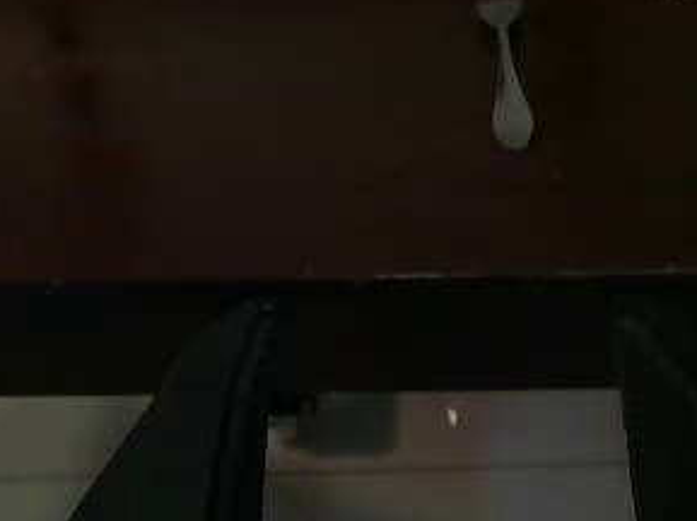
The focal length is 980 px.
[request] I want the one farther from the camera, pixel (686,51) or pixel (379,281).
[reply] pixel (686,51)
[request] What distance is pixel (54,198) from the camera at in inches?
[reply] 15.4
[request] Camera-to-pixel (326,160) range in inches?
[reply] 15.6
